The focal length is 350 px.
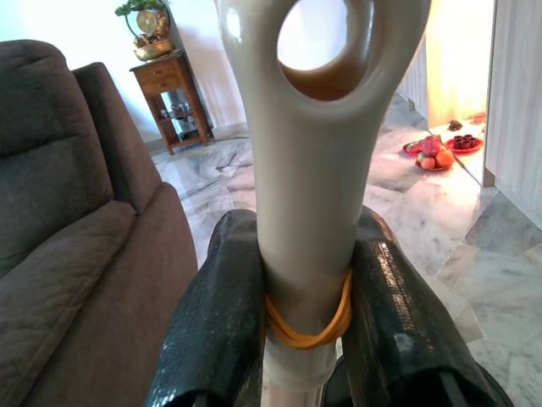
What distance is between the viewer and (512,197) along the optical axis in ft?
3.892

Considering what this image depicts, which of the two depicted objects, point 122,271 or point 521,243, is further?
point 521,243

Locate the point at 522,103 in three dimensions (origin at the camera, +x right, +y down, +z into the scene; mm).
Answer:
(736, -290, 1023)

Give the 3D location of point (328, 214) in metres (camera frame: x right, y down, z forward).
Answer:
(0.010, 0.002, 0.062)

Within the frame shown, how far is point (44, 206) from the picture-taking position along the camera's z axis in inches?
31.49

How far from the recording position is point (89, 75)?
2.868 ft

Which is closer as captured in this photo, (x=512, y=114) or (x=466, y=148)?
(x=512, y=114)

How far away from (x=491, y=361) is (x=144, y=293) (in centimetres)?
83.1

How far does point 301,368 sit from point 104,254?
0.771m

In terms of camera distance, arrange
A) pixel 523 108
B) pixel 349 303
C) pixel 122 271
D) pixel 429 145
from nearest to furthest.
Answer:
1. pixel 349 303
2. pixel 122 271
3. pixel 523 108
4. pixel 429 145

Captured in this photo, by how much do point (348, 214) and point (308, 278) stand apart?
16 millimetres

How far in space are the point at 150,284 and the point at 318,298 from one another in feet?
2.821

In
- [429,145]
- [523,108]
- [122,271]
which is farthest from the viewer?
[429,145]

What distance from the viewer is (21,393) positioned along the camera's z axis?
0.481 metres

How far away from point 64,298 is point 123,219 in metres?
0.255

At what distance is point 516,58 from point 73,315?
1304 mm

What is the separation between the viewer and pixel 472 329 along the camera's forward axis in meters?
0.877

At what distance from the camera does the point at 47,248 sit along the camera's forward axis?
29.85 inches

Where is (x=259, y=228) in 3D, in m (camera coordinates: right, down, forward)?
(-0.003, 0.005, 0.070)

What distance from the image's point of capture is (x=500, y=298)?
0.933m

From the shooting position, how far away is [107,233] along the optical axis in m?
0.786

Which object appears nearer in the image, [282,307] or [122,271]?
[282,307]

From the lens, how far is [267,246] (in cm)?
6.9
